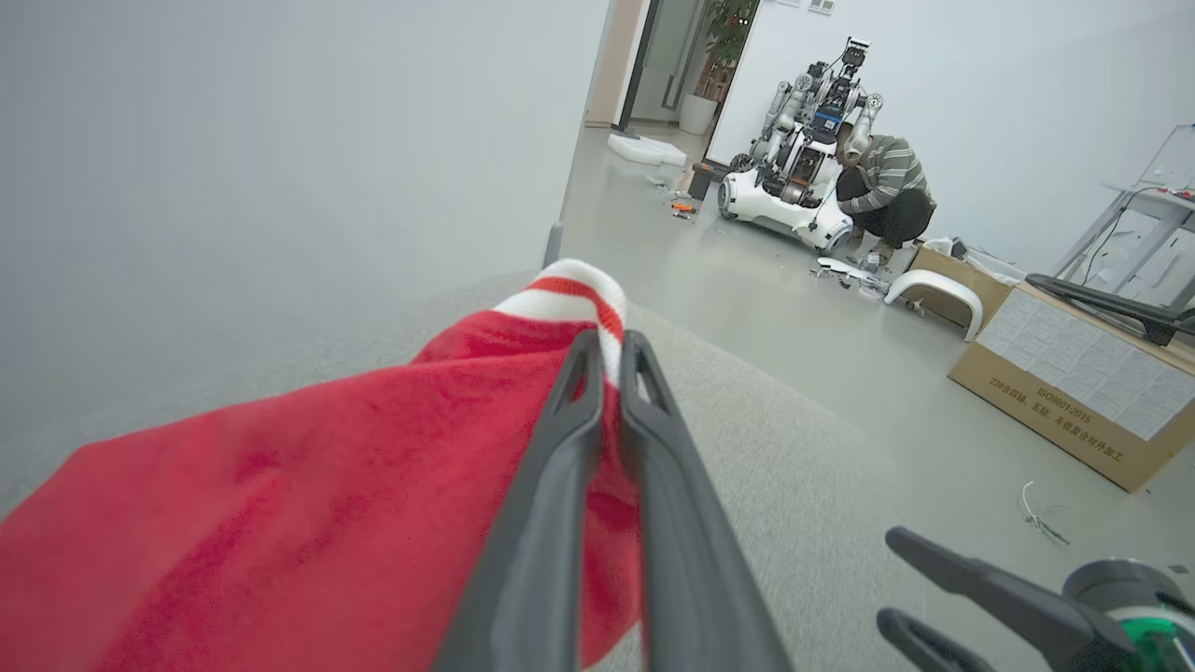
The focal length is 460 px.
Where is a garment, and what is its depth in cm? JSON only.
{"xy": [890, 166], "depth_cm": 212.3}
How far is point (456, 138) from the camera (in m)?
0.750
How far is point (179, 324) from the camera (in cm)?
53.3
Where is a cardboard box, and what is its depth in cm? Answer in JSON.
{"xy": [1097, 388], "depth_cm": 124.0}
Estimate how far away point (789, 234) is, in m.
2.440
